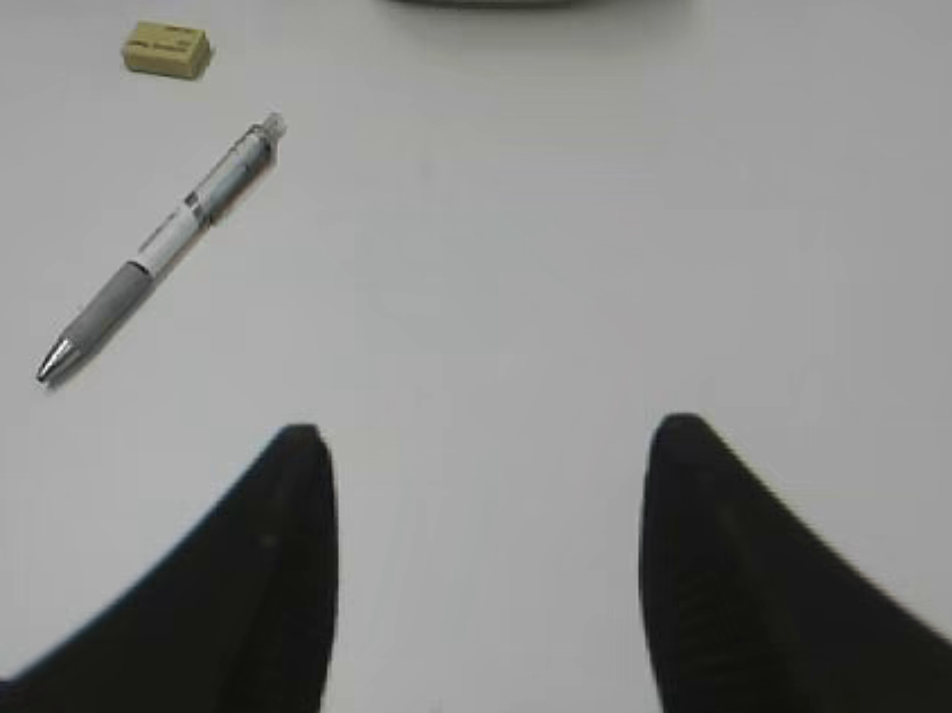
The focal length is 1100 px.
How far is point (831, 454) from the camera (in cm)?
37.4
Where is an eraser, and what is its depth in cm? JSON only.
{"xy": [161, 48], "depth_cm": 49.0}
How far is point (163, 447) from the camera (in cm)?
38.0
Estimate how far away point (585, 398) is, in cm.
38.9
